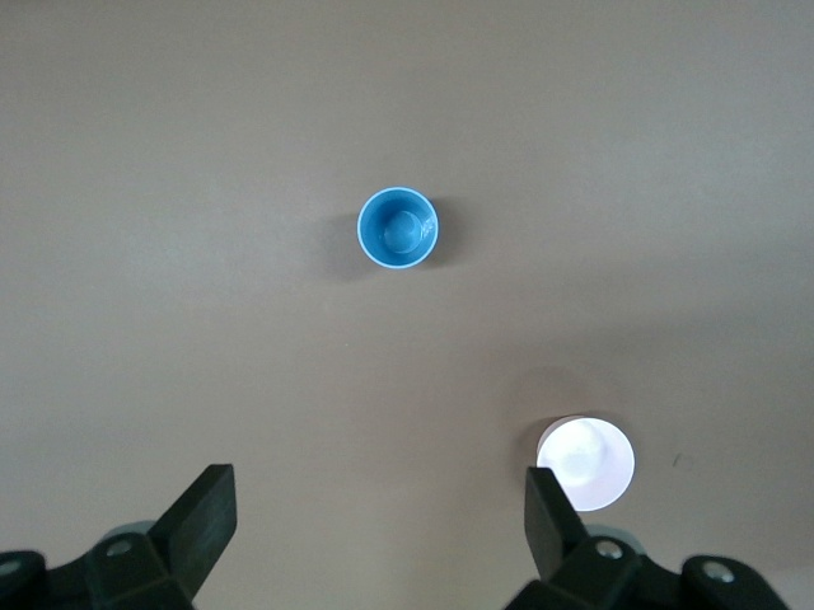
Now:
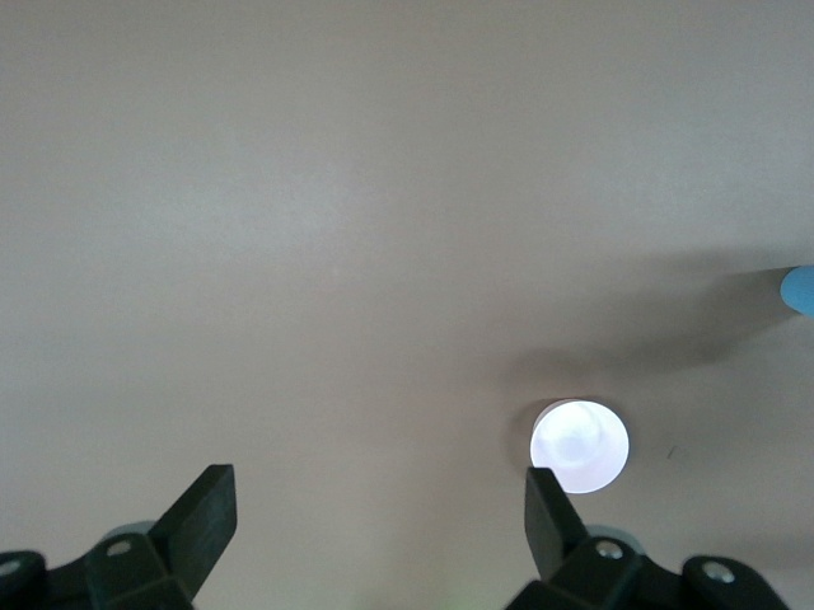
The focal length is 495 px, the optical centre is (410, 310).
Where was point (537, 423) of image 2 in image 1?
[541, 443]
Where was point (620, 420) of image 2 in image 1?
[623, 433]
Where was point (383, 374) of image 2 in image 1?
[383, 406]
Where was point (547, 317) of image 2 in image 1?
[542, 336]
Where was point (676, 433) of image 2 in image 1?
[679, 441]
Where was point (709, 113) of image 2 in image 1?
[683, 125]
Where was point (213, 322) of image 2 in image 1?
[206, 368]
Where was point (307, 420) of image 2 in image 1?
[309, 459]
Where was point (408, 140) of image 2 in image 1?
[390, 172]
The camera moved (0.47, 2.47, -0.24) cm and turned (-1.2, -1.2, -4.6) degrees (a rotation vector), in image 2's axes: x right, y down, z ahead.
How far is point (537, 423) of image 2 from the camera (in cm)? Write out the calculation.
Same point in image 1: (541, 443)
Lens distortion: small
With the camera's turn undone = (541, 443) rotated by (1.2, 1.2, 4.6) degrees = (541, 443)
Disparity in y = 443 - 423 = 20 px
Pixels from centre = 443 - 310 = 133 px
Depth = (focal length * move down - pixels from centre * move ahead) / disparity = (495 * 2.47 - 133 * (-0.24)) / 20 = (1222.65 - (-31.92)) / 20 = 1254.57 / 20 = 62.7 cm
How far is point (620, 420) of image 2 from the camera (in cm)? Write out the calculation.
Same point in image 1: (623, 433)
Lens distortion: small
With the camera's turn undone = (623, 433) rotated by (1.2, 1.2, 4.6) degrees = (624, 440)
Disparity in y = 440 - 420 = 20 px
Pixels from centre = 440 - 310 = 130 px
Depth = (focal length * move down - pixels from centre * move ahead) / disparity = (495 * 2.47 - 130 * (-0.24)) / 20 = (1222.65 - (-31.2)) / 20 = 1253.85 / 20 = 62.7 cm
